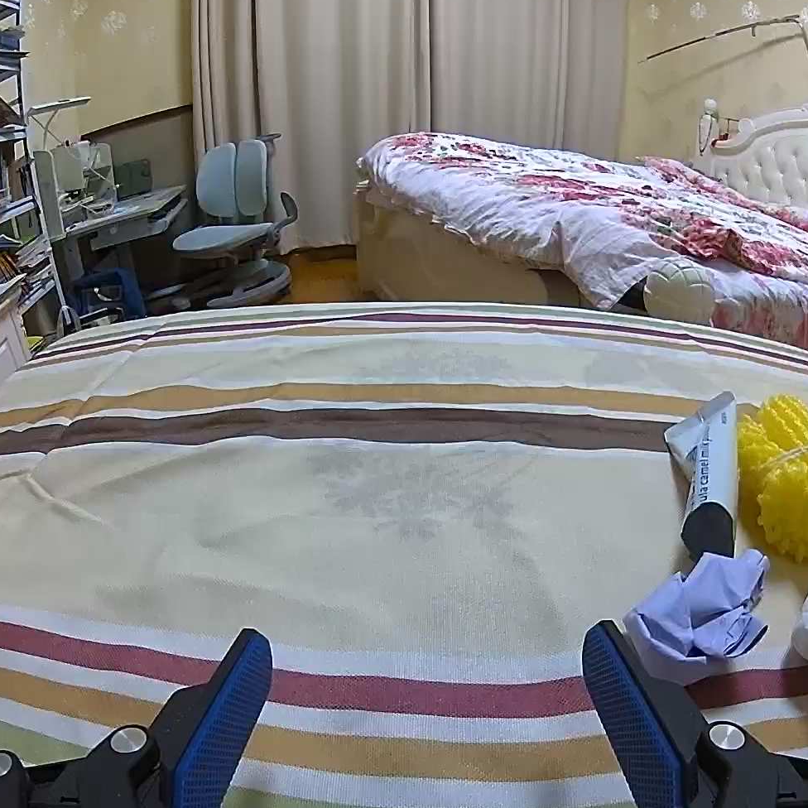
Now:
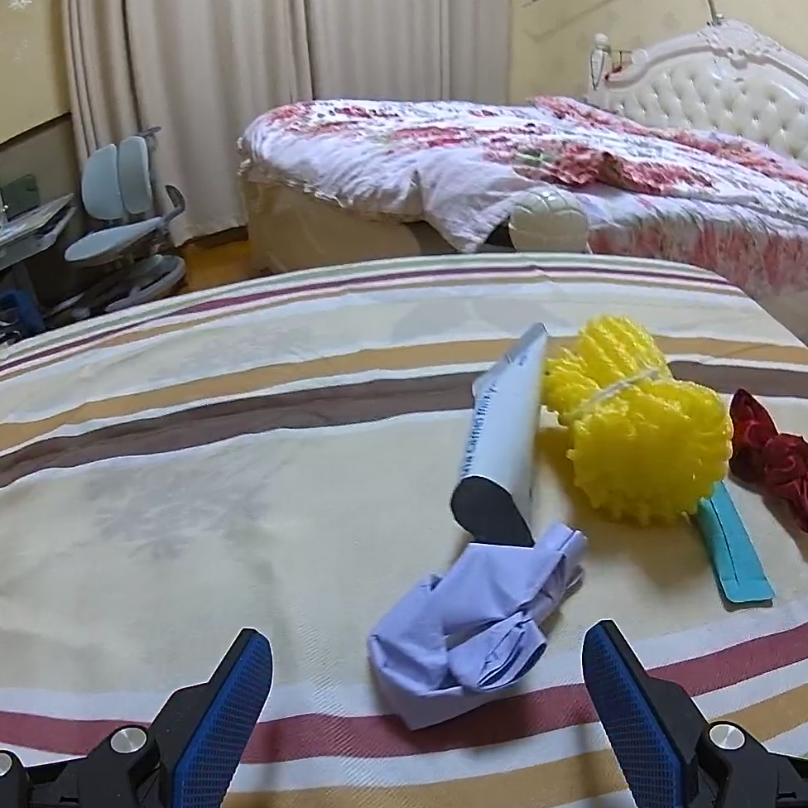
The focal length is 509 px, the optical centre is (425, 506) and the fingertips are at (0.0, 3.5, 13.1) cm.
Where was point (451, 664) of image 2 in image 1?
[696, 640]
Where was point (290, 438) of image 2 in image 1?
[522, 451]
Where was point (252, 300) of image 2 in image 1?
[439, 320]
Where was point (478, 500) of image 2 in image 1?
[710, 522]
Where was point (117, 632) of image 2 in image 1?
[371, 597]
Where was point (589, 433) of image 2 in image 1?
[779, 483]
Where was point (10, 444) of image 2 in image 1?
[198, 405]
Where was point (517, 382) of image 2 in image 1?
[723, 436]
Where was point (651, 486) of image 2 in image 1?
out of view
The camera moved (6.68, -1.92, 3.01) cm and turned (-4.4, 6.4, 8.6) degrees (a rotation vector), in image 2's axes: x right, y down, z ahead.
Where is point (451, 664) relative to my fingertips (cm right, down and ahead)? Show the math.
Same point in image 1: (696, 640)
Lens distortion: too large to triangulate
Estimated depth ≈ 11.8 cm
Right of the camera = (x - centre x) × depth / focal length = (451 - 425) × 11.8 / 509 = 0.6 cm
Down from the camera = (y - centre y) × depth / focal length = (664 - 506) × 11.8 / 509 = 3.7 cm
Offset = (right, down, depth) - fingertips = (0.6, 3.7, 11.8) - (0.0, 3.5, 13.1) = (0.6, 0.2, -1.3) cm
If I closed now, would that point be between the fingertips? yes
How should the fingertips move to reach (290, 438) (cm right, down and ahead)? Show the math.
Same point in image 1: (522, 451)
Lens distortion: small
Without the rotation = (522, 451) rotated by (4.4, -6.4, -8.6) degrees = (453, 403)
Shift in x = 453 - 290 = 163 px
Pixels from centre = 453 - 425 = 28 px
Depth = (focal length × move right - pixels from centre × move ahead) / shift = (509 × 6.68 - 28 × 3.01) / 163 = (3400.12 - 84.28) / 163 = 3315.84 / 163 = 20.3 cm
Right of the camera ≈ -5.6 cm
Down from the camera ≈ -2.8 cm
Offset = (right, down, depth) - fingertips = (-5.6, -2.8, 20.3) - (0.0, 3.5, 13.1) = (-5.6, -6.3, 7.2) cm
If I closed now, would that point be between the fingertips? no
